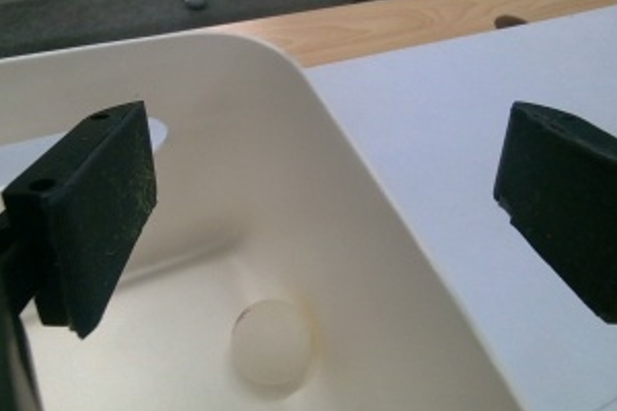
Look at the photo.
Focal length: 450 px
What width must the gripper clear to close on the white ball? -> 1.6 inches
